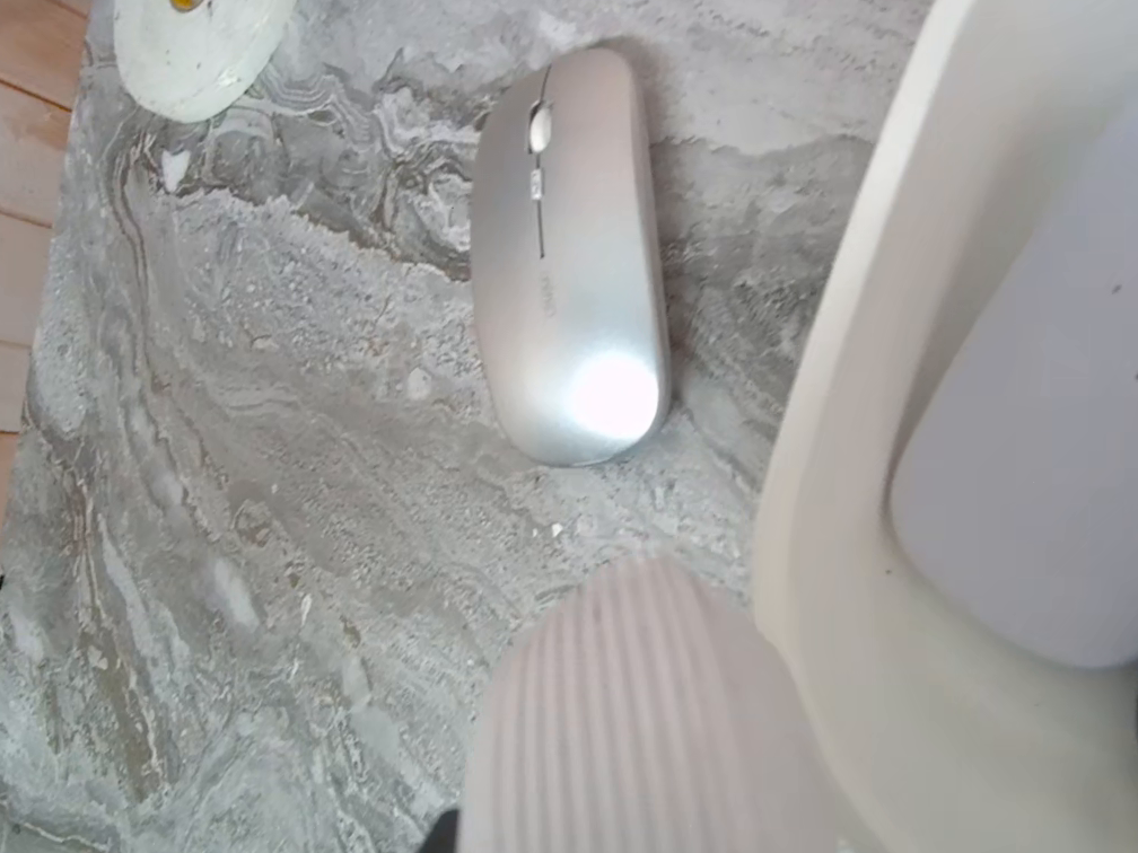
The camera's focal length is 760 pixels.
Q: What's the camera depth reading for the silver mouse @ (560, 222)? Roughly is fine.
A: 20 cm
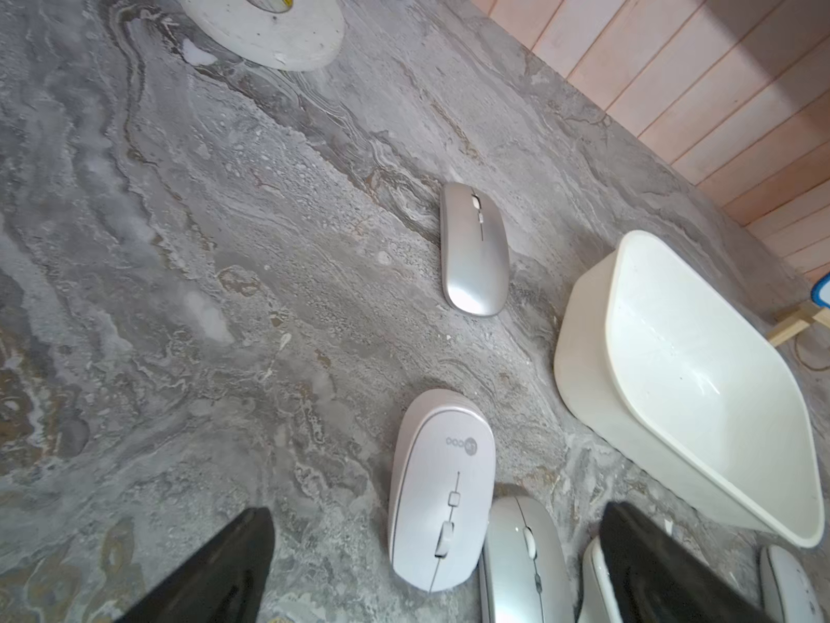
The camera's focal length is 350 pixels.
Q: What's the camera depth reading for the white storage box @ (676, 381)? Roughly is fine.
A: 34 cm
